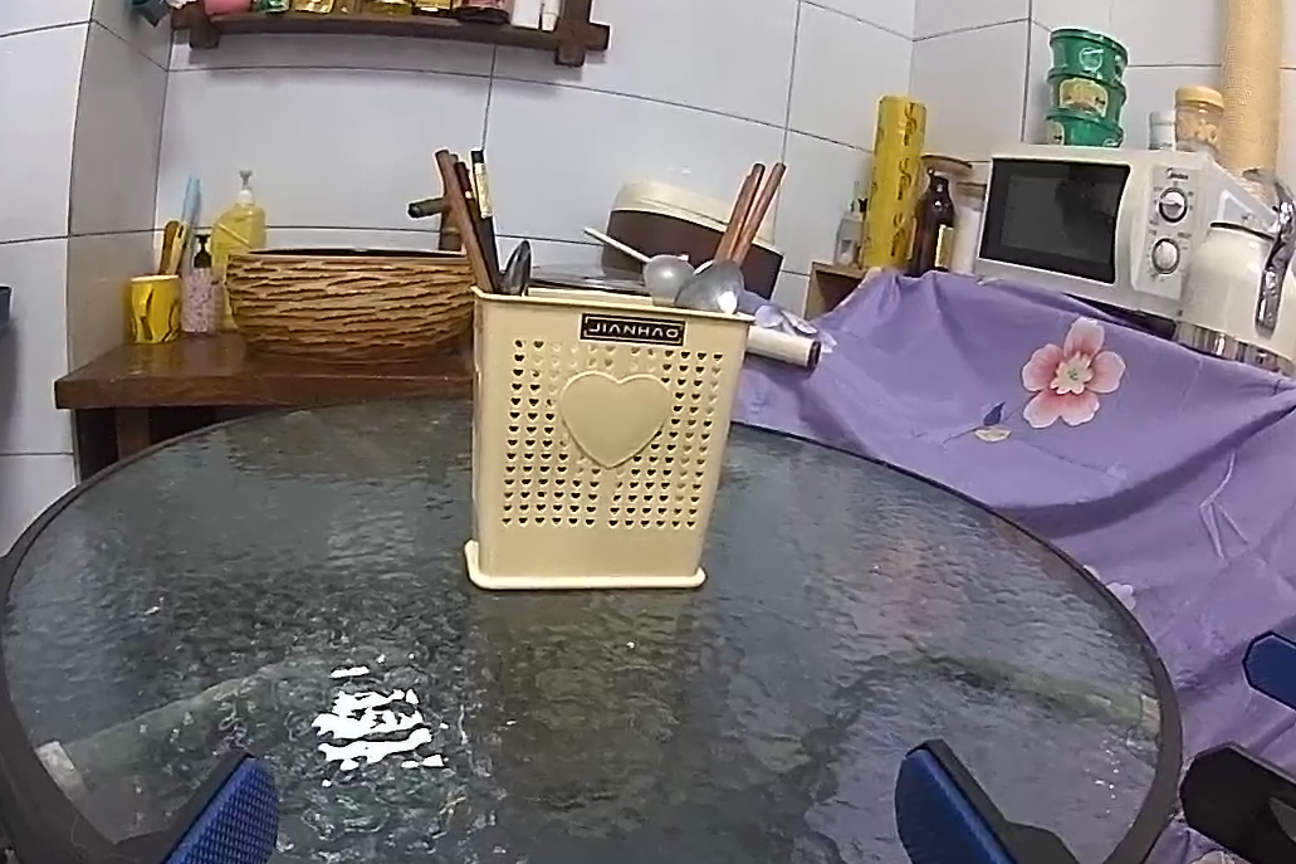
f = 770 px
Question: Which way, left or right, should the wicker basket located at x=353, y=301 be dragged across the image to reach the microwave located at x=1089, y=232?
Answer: right

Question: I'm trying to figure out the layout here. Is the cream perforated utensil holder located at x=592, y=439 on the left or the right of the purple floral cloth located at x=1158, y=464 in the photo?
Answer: left

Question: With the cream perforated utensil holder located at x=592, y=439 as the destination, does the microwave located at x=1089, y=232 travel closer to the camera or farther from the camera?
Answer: closer

